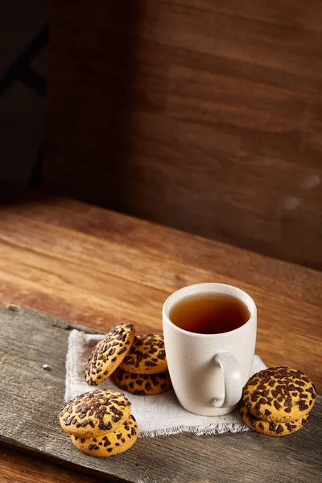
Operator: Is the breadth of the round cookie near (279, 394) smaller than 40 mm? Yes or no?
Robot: No.
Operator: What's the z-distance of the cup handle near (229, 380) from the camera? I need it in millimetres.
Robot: 1041
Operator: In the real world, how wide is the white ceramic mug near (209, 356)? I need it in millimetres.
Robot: 79
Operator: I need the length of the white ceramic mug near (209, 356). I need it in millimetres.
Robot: 123
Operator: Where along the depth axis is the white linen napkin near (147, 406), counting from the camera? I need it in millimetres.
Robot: 1108
